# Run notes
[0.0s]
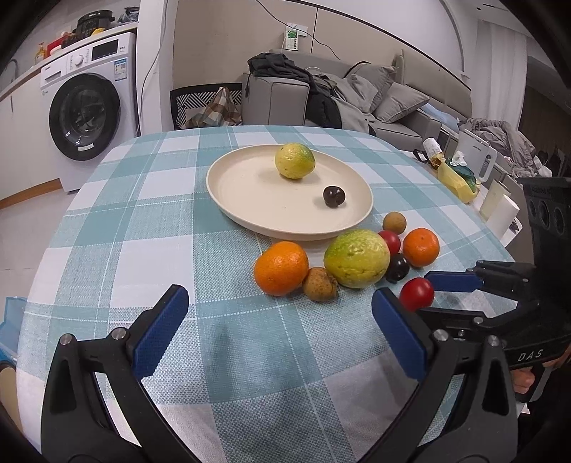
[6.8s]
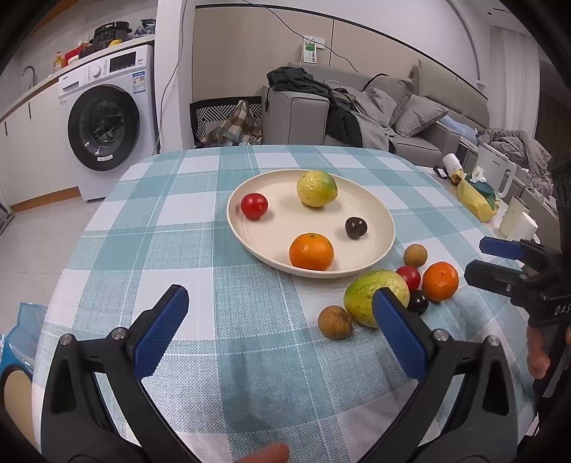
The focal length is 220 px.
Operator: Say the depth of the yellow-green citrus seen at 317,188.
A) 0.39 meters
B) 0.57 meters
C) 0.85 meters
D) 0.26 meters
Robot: D
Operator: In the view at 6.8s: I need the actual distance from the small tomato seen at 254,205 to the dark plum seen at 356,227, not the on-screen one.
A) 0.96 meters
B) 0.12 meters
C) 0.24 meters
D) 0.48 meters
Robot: B
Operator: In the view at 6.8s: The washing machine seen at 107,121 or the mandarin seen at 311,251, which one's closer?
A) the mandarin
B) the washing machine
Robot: A
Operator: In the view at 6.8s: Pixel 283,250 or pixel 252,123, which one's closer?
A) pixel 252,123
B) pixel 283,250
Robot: B
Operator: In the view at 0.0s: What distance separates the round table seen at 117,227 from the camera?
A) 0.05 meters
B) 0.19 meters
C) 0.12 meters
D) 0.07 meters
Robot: B
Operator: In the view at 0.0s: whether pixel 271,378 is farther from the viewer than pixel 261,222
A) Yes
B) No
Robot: B
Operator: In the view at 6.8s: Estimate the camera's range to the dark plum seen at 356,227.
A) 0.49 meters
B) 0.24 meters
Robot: B
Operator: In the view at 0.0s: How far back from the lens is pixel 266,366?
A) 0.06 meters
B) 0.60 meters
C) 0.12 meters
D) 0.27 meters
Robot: C
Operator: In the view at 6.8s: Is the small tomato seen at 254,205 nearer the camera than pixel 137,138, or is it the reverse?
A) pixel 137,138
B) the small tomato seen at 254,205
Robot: B
